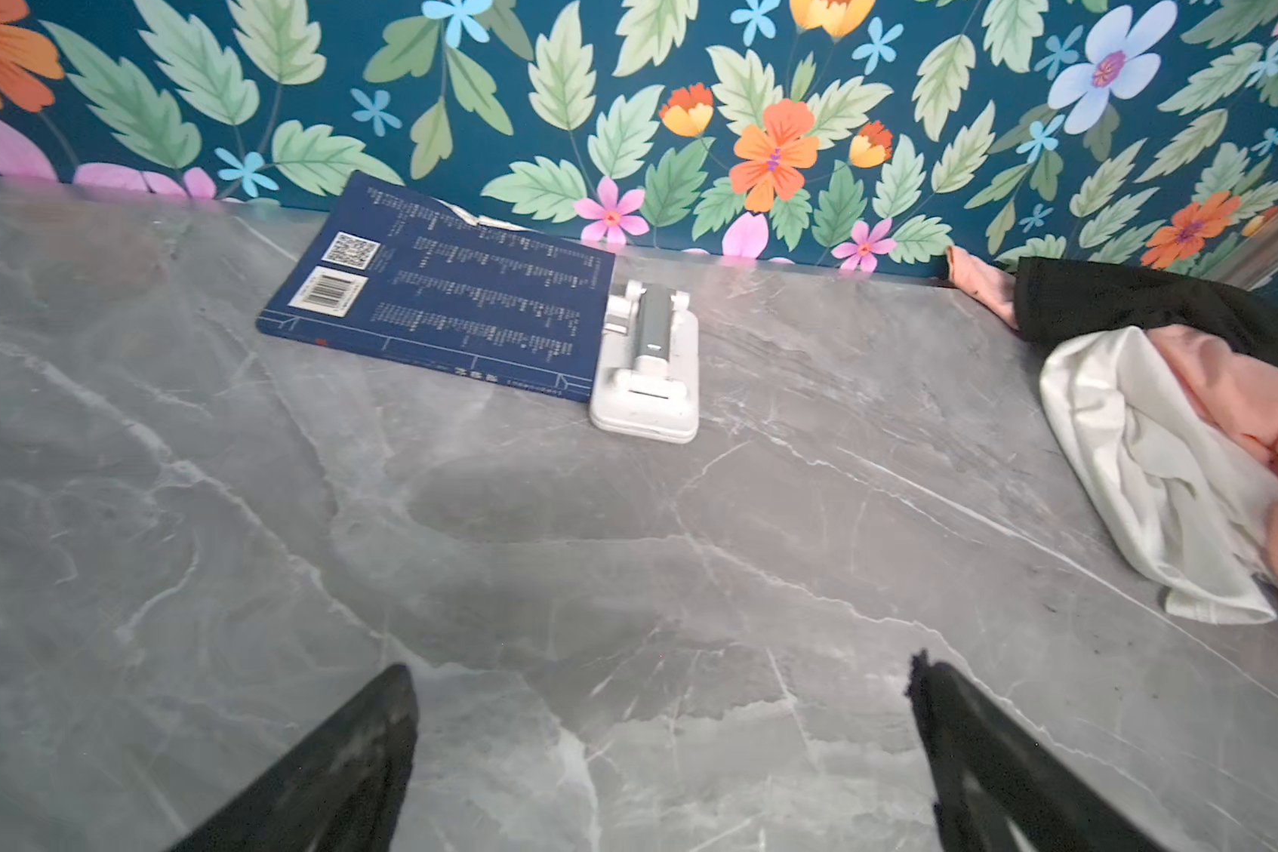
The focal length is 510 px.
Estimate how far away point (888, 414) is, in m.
0.369
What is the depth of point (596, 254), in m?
0.378
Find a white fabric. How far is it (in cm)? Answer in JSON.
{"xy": [1181, 495], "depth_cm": 34.2}
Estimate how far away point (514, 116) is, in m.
0.356
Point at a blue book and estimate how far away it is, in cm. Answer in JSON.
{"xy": [422, 287], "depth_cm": 31.9}
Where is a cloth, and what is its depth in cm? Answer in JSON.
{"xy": [1272, 394], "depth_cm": 34.1}
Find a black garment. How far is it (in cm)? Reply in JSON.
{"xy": [1071, 296], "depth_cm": 44.9}
